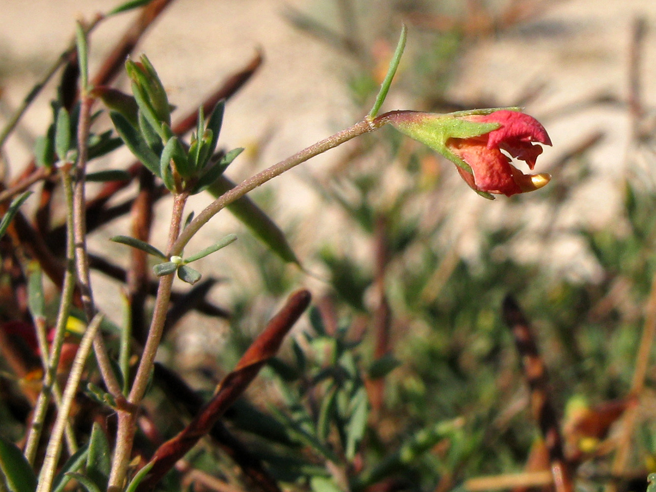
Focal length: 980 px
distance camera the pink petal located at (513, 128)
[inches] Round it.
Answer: Estimated at 4 inches.
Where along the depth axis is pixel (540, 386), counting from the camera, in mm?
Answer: I'd estimate 136 millimeters.
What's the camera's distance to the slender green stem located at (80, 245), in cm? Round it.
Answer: 10 centimeters, roughly.
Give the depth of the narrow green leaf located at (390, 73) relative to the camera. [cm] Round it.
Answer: That's 9 centimeters.
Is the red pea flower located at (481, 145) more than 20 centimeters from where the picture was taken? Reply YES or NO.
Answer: NO
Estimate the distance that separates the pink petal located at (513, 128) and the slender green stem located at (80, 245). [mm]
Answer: That's roughly 46 millimeters.
